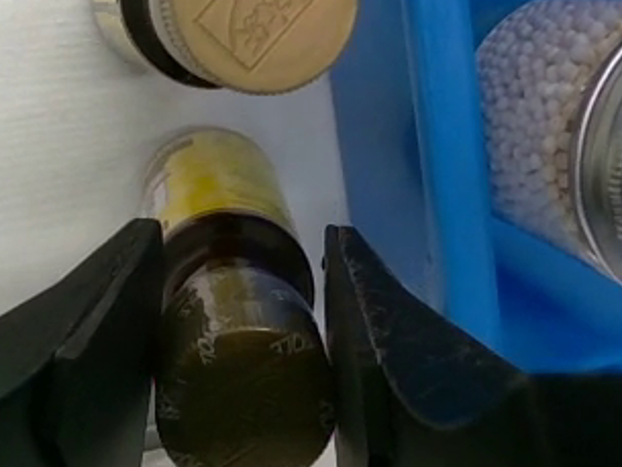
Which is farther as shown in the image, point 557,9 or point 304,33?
point 557,9

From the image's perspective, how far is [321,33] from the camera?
0.113 metres

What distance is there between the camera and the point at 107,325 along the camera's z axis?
0.339ft

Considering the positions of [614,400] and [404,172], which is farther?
[404,172]

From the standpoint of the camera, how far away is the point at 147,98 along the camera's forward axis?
10.15 inches

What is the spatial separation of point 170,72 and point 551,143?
0.242 feet

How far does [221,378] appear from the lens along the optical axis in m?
0.111

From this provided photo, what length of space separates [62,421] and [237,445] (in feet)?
0.114

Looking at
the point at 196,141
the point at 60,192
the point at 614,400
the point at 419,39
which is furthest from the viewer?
the point at 60,192

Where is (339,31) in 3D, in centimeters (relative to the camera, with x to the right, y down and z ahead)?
(0.4, -2.9, 11.4)

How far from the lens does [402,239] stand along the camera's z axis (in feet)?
0.727

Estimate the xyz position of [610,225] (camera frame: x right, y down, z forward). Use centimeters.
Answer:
(5.1, -0.2, 13.9)

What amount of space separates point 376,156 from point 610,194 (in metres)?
0.102

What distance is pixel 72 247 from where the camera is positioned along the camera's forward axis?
0.265 m

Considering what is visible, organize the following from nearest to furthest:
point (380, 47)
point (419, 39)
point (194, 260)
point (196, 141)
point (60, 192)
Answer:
point (194, 260), point (419, 39), point (380, 47), point (196, 141), point (60, 192)

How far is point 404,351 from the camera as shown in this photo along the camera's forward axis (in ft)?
0.288

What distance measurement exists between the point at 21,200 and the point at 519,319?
15.7cm

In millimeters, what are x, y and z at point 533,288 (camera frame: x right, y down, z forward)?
(63, 15, 234)

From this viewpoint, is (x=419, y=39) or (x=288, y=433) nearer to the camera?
(x=288, y=433)

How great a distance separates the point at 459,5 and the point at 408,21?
0.011m

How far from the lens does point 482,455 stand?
0.047m

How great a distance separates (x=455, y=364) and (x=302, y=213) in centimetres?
20.1

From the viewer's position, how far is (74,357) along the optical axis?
88 mm
